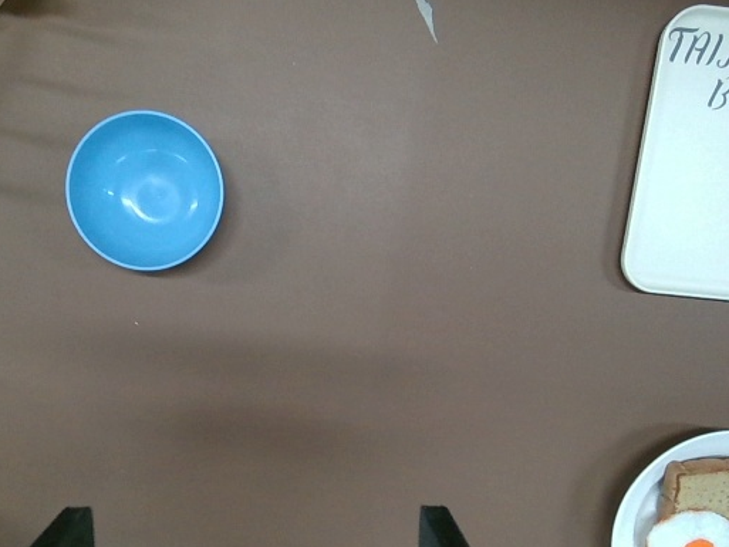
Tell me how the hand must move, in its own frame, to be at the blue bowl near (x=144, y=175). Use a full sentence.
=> Measured from the fingertips in the gripper frame, the blue bowl near (x=144, y=175) lies 126 mm to the left, 155 mm up and 353 mm forward.
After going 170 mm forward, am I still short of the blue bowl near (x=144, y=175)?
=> yes
